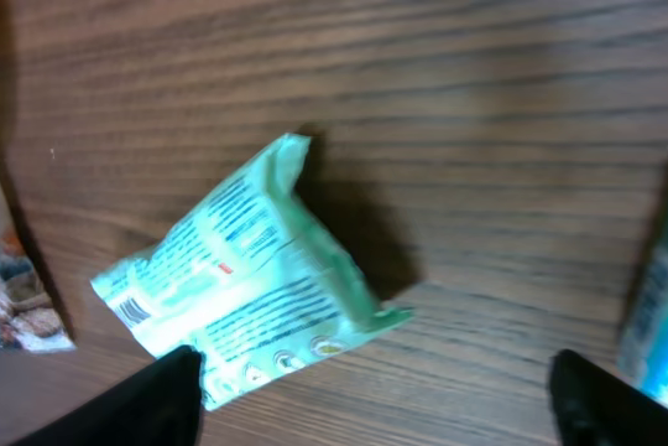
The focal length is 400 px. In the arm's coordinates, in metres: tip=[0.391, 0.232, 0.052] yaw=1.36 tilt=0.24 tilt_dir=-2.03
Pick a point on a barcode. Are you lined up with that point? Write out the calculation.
Barcode: at (130, 311)
Where the gripper would land: (423, 262)
Gap right in the image ~ -0.116 m
Gap up in the image ~ -0.027 m
Image right, in the arm's axes = (cos(yaw), sin(yaw)) = (cos(1.36), sin(1.36)) = (0.209, 0.978)
Image up, in the arm's axes = (-sin(yaw), cos(yaw)) = (-0.978, 0.209)
Move = gap right * image right + gap up * image up = -0.116 * (0.209, 0.978) + (-0.027) * (-0.978, 0.209) = (0.002, -0.119) m
Target = tip + move = (0.391, 0.232) + (0.002, -0.119) = (0.393, 0.113) m
Distance to move = sqrt(0.002**2 + (-0.119)**2) = 0.119 m
Lined up (within 0.02 m)? 0.119 >= 0.02, so no
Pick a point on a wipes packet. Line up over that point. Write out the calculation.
Wipes packet: at (27, 323)
Where the gripper would land: (423, 262)
Gap right in the image ~ -0.199 m
Gap up in the image ~ -0.055 m
Image right, in the arm's axes = (cos(yaw), sin(yaw)) = (cos(1.36), sin(1.36)) = (0.209, 0.978)
Image up, in the arm's axes = (-sin(yaw), cos(yaw)) = (-0.978, 0.209)
Move = gap right * image right + gap up * image up = -0.199 * (0.209, 0.978) + (-0.055) * (-0.978, 0.209) = (0.012, -0.206) m
Target = tip + move = (0.391, 0.232) + (0.012, -0.206) = (0.403, 0.026) m
Distance to move = sqrt(0.012**2 + (-0.206)**2) = 0.206 m
Already lined up (within 0.02 m)? 0.206 >= 0.02, so no
